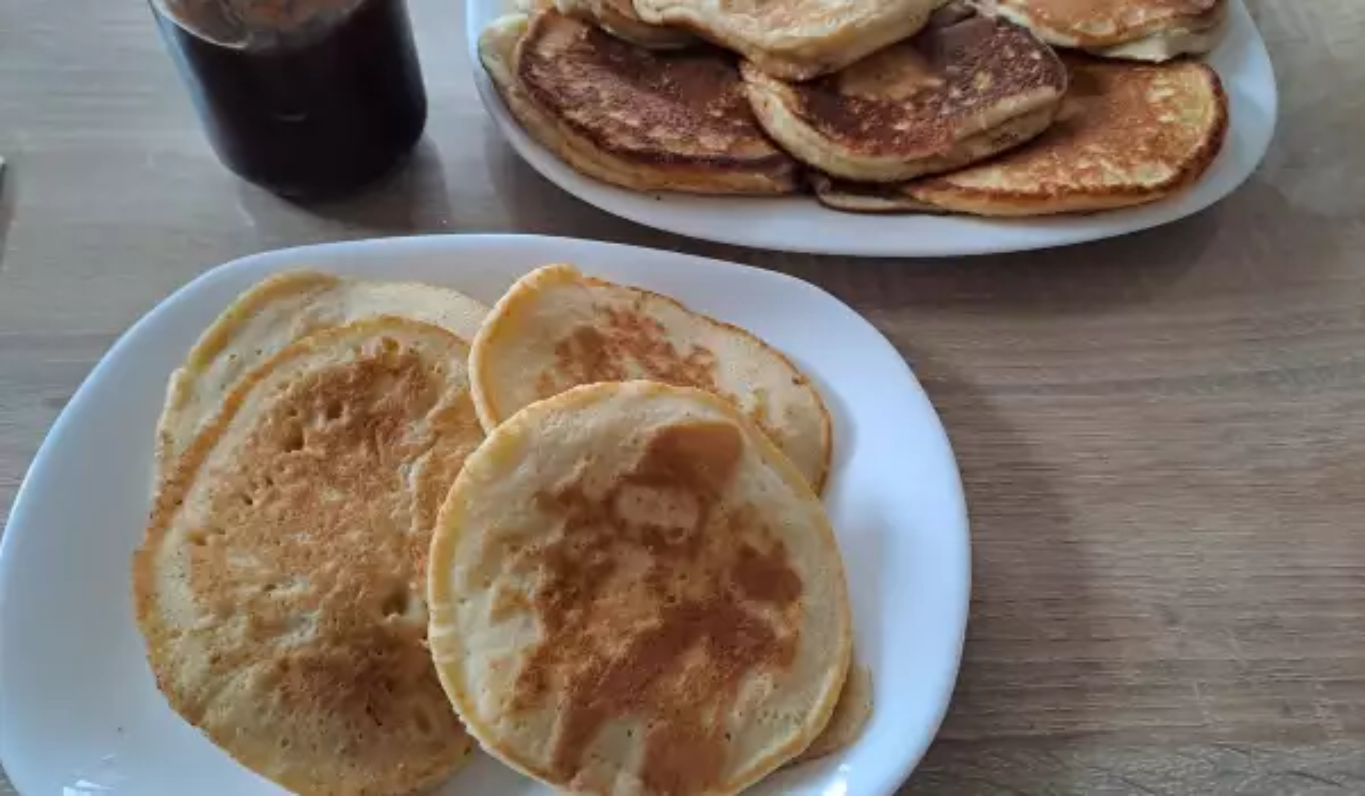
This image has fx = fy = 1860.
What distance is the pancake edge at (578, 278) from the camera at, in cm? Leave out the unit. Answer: 47.2
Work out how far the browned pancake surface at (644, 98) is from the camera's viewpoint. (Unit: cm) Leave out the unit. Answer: 53.2
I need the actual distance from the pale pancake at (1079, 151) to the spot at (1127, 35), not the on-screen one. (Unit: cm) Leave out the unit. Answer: 5.0
